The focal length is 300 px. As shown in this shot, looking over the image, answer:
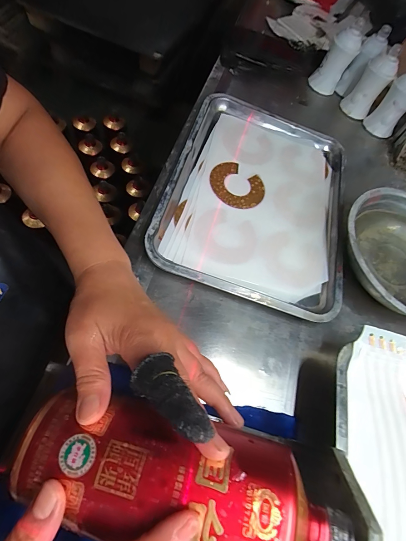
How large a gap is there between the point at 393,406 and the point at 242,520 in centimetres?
21.5

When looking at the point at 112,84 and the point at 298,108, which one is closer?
the point at 298,108

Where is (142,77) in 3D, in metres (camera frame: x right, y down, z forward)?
(-0.279, -0.895, 1.375)

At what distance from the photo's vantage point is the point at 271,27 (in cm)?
71.4

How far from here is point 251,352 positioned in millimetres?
342

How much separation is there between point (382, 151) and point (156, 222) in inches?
19.27

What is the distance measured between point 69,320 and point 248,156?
1.243ft

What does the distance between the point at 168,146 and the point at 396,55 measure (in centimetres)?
121.4

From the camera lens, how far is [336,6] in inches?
30.06

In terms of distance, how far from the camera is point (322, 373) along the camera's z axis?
13.52 inches

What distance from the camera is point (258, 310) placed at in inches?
14.29

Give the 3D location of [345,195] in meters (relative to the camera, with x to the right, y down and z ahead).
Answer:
(0.309, -0.162, 0.644)

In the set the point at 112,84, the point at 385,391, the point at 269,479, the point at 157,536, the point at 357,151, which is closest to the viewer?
the point at 157,536

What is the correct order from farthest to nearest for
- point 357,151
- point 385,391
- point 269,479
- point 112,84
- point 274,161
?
1. point 112,84
2. point 357,151
3. point 274,161
4. point 385,391
5. point 269,479

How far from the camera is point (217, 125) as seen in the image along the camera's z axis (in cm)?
49.9

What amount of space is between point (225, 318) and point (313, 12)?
799 millimetres

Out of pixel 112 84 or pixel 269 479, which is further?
pixel 112 84

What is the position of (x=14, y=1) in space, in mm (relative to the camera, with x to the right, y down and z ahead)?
(-835, -1190, 1313)

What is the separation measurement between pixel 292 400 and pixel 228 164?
33.5 centimetres

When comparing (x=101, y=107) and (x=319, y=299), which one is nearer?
(x=319, y=299)

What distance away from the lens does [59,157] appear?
29.9 centimetres

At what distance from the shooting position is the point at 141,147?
1674 millimetres

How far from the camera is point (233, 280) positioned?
35.8 centimetres
